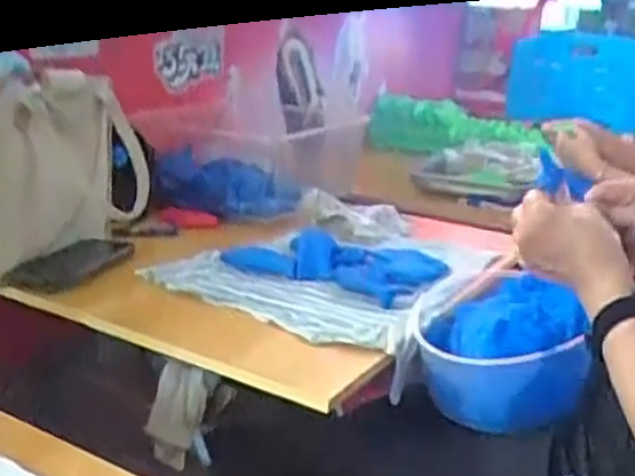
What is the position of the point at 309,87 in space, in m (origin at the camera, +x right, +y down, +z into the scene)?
(-0.017, -0.323, 1.704)

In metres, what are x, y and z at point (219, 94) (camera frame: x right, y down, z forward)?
(-0.170, -0.249, 1.370)

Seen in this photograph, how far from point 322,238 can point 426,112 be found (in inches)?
39.64

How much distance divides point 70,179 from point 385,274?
0.393 metres

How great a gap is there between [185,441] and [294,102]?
36.90 inches

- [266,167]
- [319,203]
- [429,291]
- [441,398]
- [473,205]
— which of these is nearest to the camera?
[441,398]

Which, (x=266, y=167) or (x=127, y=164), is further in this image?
(x=266, y=167)

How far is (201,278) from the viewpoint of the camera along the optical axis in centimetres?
94.2

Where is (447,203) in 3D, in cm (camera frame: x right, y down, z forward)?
(25.0, -6.7, 153.1)

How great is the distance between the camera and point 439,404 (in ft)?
2.694

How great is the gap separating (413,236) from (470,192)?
42.9 cm

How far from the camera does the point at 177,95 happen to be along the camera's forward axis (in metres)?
1.333

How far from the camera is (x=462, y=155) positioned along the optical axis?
5.897 ft

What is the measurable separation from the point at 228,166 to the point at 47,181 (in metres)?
0.405

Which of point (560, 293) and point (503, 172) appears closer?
point (560, 293)

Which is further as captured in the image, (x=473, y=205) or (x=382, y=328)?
(x=473, y=205)

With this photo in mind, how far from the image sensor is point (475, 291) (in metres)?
0.932

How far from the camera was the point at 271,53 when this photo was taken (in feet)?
5.242

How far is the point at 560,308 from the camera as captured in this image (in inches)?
32.78

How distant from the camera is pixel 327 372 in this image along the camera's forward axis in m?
0.834

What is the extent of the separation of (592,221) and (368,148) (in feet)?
4.436

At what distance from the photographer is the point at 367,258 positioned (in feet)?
3.300

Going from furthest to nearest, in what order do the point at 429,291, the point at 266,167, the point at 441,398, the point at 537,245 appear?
the point at 266,167
the point at 429,291
the point at 441,398
the point at 537,245
